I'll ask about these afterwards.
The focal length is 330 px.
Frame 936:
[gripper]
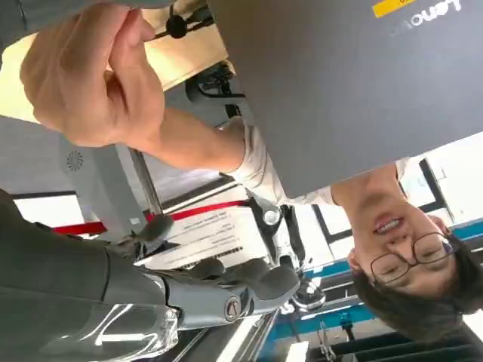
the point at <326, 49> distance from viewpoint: 33.6 centimeters
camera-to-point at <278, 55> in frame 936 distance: 34.3 centimeters
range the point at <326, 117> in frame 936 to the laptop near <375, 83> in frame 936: 5.6 centimeters
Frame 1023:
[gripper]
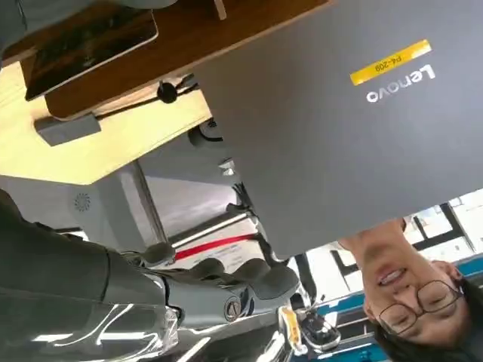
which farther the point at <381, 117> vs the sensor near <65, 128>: the sensor near <65, 128>
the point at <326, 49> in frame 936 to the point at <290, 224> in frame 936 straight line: 158.7 centimeters
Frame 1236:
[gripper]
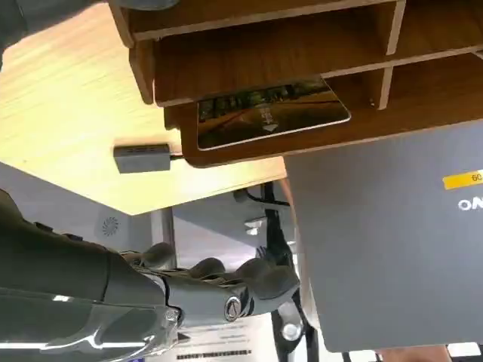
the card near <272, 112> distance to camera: 12.8 centimeters
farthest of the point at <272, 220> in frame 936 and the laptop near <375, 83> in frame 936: the point at <272, 220> in frame 936
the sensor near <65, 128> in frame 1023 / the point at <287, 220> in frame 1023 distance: 29.0 centimeters
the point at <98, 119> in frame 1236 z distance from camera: 33.9 centimeters
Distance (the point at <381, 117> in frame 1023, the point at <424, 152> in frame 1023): 5.3 centimeters
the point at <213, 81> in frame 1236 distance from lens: 14.7 centimeters
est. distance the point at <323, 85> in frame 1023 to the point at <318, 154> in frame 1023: 7.0 centimeters
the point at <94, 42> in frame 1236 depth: 25.4 centimeters
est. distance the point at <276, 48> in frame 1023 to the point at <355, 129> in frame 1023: 11.6 centimeters
